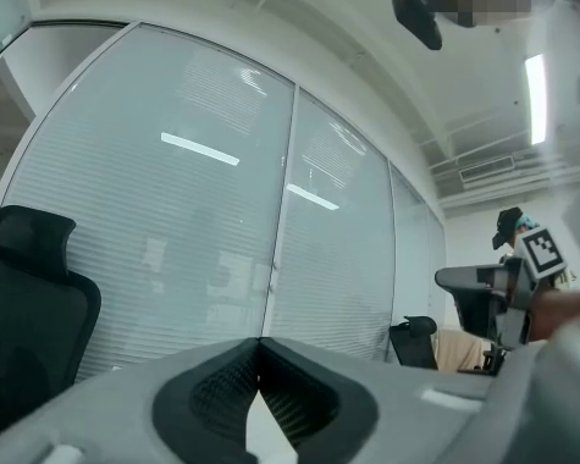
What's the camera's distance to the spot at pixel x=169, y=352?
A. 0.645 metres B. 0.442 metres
B
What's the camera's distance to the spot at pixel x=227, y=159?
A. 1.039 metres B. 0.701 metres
B
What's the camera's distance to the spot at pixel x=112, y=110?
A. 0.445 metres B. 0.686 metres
A
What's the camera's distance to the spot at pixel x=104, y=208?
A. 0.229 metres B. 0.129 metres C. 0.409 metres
C
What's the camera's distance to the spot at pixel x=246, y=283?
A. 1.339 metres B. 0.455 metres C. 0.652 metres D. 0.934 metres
C
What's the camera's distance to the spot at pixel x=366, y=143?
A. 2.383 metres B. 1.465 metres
B
